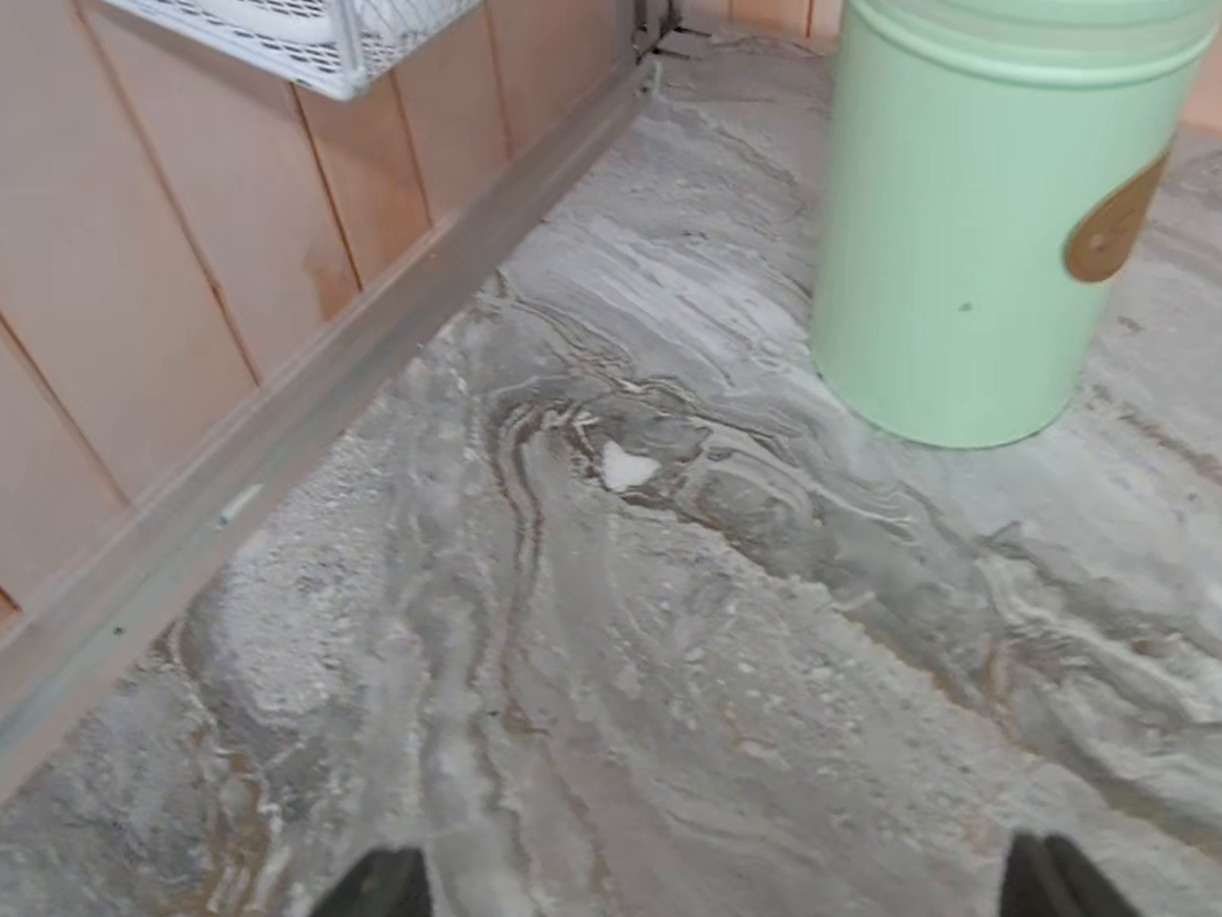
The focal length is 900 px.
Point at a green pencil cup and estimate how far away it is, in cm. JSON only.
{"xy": [1010, 95], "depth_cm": 23.7}
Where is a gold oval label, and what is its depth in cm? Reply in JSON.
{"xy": [1100, 247], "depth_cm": 27.2}
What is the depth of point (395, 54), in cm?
25.0
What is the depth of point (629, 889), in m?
0.229
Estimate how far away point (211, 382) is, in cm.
37.7
